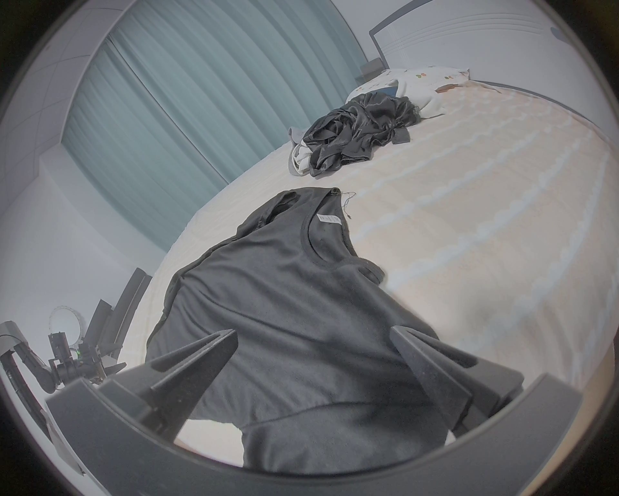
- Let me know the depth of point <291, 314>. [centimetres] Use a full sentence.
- Point <291, 314> appears at a camera distance of 17.6 centimetres.
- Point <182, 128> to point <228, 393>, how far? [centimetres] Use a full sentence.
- The segment joining point <182, 128> and point <228, 393> has a length of 192.7 centimetres.
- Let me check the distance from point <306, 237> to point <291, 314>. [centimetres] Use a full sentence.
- The 3D distance between point <306, 237> and point <291, 314> comes to 11.3 centimetres.
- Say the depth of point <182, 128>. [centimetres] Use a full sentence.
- From the lens, point <182, 128> is about 110.2 centimetres away.
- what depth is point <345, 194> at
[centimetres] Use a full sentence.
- From the viewpoint of this photo, point <345, 194> is 26.9 centimetres away.
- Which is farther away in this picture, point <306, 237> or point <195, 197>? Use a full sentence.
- In terms of distance to the camera, between point <306, 237> and point <195, 197> the larger belongs to point <195, 197>.
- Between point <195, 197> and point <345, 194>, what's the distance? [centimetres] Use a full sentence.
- As the crow flies, point <195, 197> to point <345, 194> is 194.4 centimetres.
